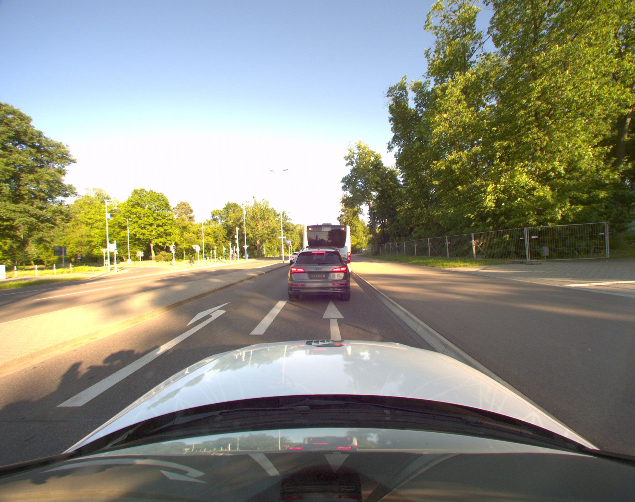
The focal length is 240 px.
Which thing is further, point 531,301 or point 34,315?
point 34,315

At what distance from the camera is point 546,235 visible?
46.6ft

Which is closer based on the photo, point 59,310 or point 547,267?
point 59,310

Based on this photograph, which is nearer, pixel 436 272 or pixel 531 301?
pixel 531 301

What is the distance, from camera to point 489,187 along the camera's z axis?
1606 centimetres

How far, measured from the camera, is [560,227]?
534 inches

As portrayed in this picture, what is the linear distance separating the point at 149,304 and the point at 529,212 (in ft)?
65.3

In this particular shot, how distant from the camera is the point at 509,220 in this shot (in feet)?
49.2

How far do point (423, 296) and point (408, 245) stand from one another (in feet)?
88.5

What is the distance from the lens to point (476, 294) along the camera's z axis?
645 cm

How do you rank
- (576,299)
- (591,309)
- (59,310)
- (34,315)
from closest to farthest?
1. (591,309)
2. (576,299)
3. (34,315)
4. (59,310)

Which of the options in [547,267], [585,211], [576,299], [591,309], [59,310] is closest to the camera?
[591,309]

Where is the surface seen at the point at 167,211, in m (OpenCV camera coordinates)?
(-46.46, -11.28, 71.73)

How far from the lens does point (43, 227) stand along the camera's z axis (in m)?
25.9

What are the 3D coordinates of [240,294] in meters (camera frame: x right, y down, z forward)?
(-3.01, 1.61, 8.77)

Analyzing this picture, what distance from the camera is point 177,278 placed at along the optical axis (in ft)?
49.3

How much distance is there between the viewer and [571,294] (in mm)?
5753

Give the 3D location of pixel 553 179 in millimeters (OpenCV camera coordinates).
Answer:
(15704, -4696, 16107)

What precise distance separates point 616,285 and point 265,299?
9796 millimetres

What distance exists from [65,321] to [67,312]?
115 cm

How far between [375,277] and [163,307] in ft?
27.3

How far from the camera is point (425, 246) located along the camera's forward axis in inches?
1020

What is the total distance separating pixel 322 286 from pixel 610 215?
743 inches
